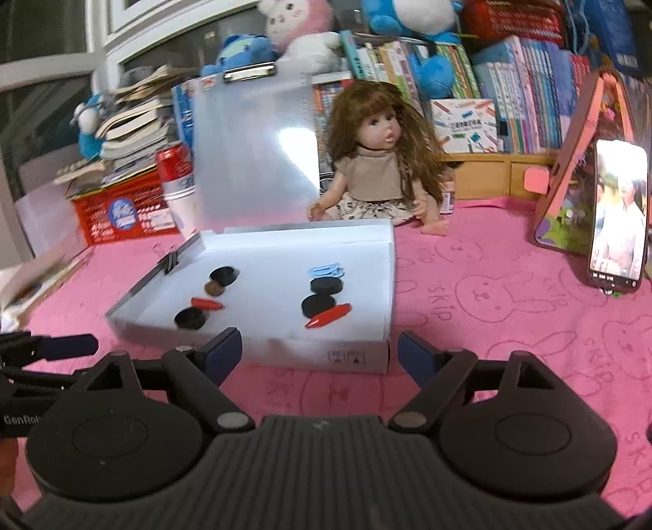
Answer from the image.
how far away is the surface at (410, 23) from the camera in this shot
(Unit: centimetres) around 41.1 cm
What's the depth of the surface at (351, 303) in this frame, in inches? around 11.5 in
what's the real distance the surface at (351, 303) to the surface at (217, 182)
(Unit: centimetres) around 34.4 cm
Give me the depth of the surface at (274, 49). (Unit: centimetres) around 52.7 cm
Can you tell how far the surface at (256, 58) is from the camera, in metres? around 0.484 m
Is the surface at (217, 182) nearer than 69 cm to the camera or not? yes
